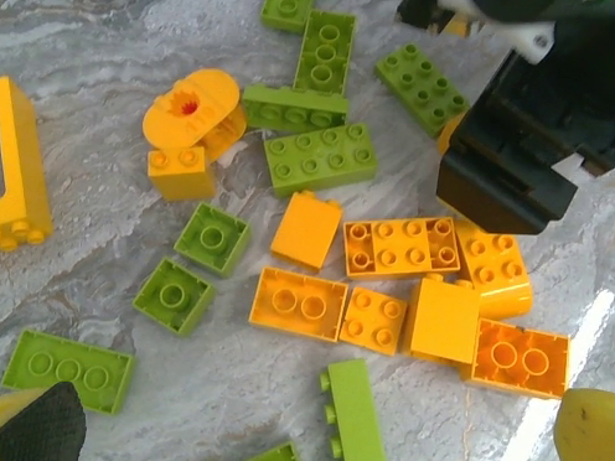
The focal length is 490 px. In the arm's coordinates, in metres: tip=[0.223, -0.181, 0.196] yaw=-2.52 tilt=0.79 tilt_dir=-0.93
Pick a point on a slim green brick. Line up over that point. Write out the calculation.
Slim green brick: pixel (357, 429)
Spot straight below the gripper: (319, 411)
Offset right in the picture ≈ 0.019 m
Offset up in the picture ≈ -0.008 m
Picture right, in the arm's axes = (cos(yaw), sin(yaw)) = (cos(-2.52), sin(-2.52)) = (-0.813, -0.582)
Picture up, in the arm's axes = (-sin(yaw), cos(yaw)) = (0.582, -0.813)
Move = offset right · picture right + offset up · picture up = 0.019 · (-0.813, -0.582) + (-0.008) · (0.582, -0.813) = (-0.020, -0.005) m
Goal = tip + move = (0.223, -0.181) + (-0.020, -0.005) = (0.203, -0.186) m
Length of the move = √((-0.020)² + (-0.005)²) = 0.021 m
Lined up before the move (within 0.02 m)? 0.021 ≥ 0.02, so no
